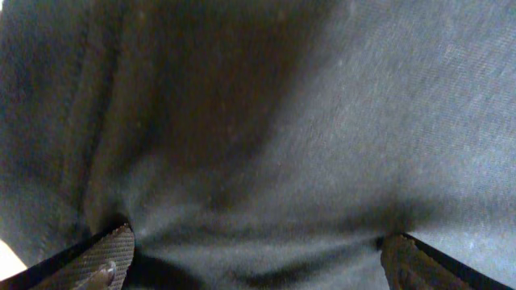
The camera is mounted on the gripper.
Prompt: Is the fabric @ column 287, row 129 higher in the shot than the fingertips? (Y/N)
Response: Y

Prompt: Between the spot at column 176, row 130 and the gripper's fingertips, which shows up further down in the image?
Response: the gripper's fingertips

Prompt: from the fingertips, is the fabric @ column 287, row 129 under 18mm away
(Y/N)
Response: N

